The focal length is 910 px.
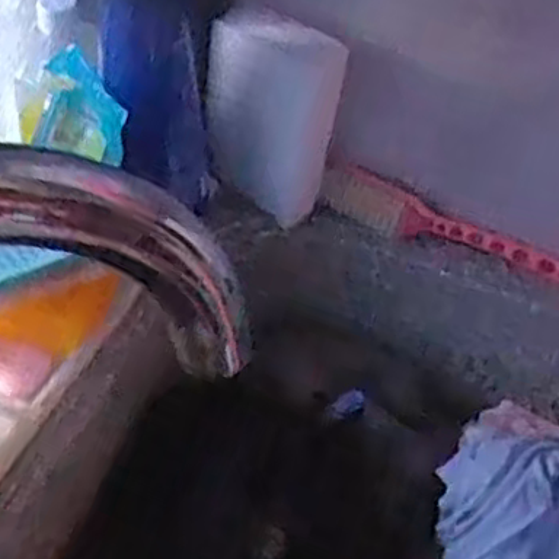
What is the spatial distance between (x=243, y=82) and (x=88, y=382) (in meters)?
0.237

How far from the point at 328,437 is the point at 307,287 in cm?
12.7

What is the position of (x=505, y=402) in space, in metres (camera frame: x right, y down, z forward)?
(0.178, 0.097, 0.738)

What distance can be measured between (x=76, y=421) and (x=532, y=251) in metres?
0.349

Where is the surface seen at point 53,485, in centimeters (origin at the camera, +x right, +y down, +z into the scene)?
(-15.6, 14.2, 61.6)

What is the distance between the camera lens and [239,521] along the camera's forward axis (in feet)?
2.101

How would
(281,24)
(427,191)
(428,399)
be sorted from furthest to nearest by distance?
(428,399)
(427,191)
(281,24)

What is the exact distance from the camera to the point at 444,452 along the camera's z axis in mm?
678

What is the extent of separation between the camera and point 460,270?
0.682m

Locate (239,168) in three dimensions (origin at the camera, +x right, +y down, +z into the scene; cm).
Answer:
(-3.0, -8.3, 67.7)

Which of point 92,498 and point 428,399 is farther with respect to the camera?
point 428,399

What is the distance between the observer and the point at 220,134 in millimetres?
672

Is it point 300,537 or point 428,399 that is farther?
point 428,399

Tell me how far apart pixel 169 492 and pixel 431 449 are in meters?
0.194

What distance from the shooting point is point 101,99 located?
1.915 feet

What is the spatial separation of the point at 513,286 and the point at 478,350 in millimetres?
66

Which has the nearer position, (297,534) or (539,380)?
(297,534)

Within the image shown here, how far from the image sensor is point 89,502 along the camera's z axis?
62.5 cm

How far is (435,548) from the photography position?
63.9 centimetres

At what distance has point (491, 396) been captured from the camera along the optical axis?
2.432 feet

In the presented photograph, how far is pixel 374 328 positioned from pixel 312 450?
12.4 centimetres

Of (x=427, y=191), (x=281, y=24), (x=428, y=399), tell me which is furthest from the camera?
(x=428, y=399)

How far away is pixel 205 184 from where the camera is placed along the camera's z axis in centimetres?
66.5
